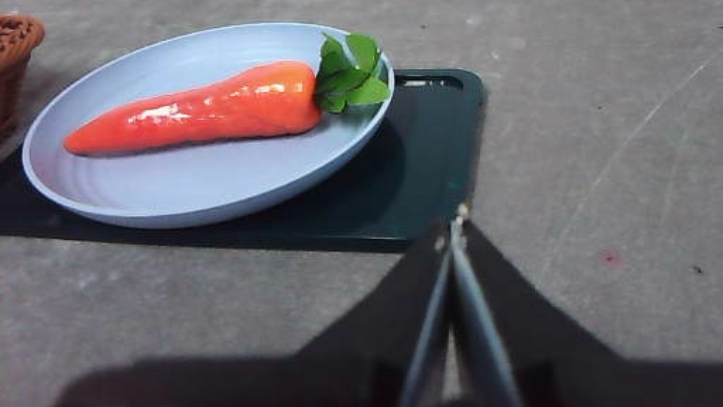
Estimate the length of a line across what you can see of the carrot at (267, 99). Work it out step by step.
Real size ≈ 16.1 cm
Endpoints: (104, 155), (379, 62)
Size in the image = √((379 - 104)² + (155 - 62)²) = 290 px
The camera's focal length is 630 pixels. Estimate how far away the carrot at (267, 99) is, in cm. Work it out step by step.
Depth = focal length · real size / size in the image = 630 · 16.1 / 290 = 35.0 cm
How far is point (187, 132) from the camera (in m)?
0.349
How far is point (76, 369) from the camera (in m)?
0.254
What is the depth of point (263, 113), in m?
0.348
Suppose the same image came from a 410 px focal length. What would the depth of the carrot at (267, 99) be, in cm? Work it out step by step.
Depth = focal length · real size / size in the image = 410 · 16.1 / 290 = 22.8 cm
